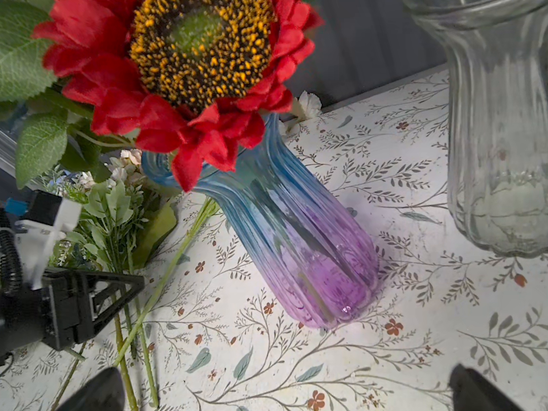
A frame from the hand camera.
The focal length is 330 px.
### Tell the distance of the fingers tips to the red sunflower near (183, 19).
4.6 inches

### Would a 3 inches advance of the TCP along its approach vector fall short of the vase near (312, 252)?
yes

### Relative to where the hand is now, is the vase near (312, 252) left or right?
right

